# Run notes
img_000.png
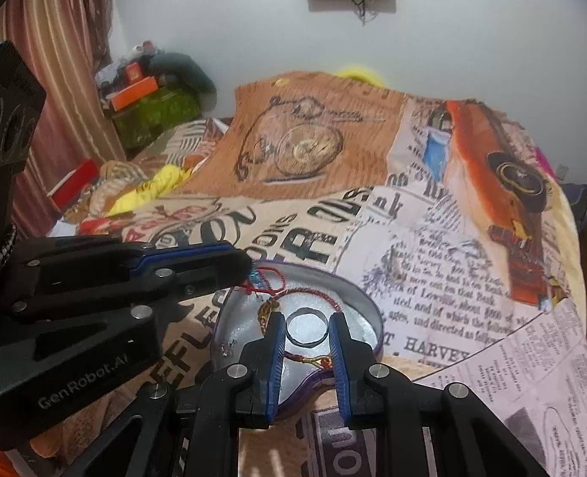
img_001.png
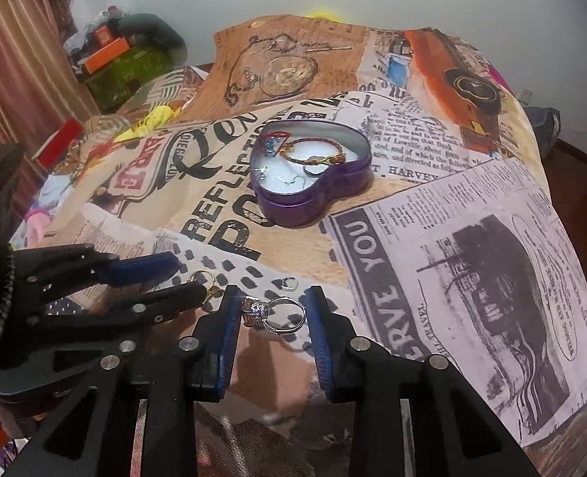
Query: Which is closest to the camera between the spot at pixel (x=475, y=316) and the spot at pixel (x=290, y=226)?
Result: spot at pixel (x=475, y=316)
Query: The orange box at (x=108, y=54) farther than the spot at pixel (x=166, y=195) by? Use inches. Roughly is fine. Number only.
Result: 26
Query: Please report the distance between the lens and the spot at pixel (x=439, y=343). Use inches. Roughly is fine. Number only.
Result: 5
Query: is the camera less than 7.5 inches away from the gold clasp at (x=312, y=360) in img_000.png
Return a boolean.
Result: true
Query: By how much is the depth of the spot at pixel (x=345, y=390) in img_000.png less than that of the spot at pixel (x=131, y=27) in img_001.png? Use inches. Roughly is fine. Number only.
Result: 33
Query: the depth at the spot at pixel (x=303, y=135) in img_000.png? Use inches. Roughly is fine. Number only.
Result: 19
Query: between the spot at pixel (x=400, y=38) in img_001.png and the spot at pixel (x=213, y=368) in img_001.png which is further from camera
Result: spot at pixel (x=400, y=38) in img_001.png
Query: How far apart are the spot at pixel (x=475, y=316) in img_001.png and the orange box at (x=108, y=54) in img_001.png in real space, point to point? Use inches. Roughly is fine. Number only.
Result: 68
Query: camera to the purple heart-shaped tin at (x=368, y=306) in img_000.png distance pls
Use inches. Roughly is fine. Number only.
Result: 6
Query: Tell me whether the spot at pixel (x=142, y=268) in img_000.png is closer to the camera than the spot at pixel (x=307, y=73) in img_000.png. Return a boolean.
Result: true
